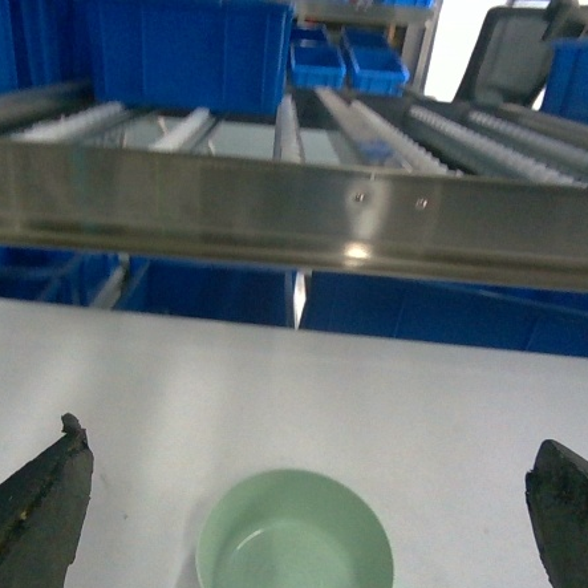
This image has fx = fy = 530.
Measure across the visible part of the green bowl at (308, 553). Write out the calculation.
Physical size ≈ 12.0 cm
Endpoints: (197, 553), (392, 553)
Apparent size = 392 - 197 = 195 px
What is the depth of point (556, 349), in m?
0.81
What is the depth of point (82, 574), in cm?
34.0
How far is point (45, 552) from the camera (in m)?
0.08
